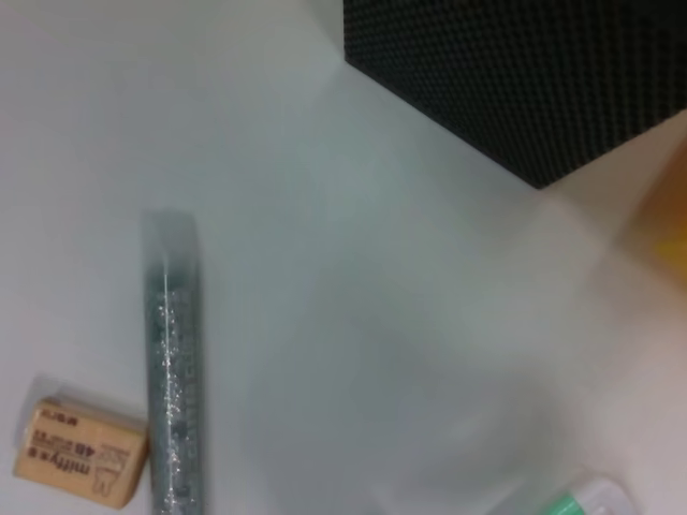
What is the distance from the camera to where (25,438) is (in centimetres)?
17.9

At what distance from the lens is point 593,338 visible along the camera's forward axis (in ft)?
0.623

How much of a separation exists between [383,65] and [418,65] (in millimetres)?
17

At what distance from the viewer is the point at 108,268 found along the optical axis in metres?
0.192

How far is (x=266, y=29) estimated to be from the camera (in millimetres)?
195

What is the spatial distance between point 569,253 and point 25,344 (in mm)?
161

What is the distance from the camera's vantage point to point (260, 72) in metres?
0.195

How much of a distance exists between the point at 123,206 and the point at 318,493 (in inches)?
3.98

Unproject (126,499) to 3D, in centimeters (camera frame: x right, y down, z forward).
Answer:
(-6.1, 6.6, 18.0)

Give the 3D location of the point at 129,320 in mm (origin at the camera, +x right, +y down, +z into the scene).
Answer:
(-65, 18, 191)

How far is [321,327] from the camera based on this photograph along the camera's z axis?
19.1cm

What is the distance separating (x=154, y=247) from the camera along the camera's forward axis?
0.191m

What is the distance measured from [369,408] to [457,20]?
109 mm

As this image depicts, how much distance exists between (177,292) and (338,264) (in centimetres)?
4.7

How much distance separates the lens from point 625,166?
0.630 feet

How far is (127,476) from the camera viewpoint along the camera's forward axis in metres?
0.178

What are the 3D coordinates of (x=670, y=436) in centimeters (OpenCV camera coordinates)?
(9.2, 5.1, 18.8)

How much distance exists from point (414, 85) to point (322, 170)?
0.037 metres
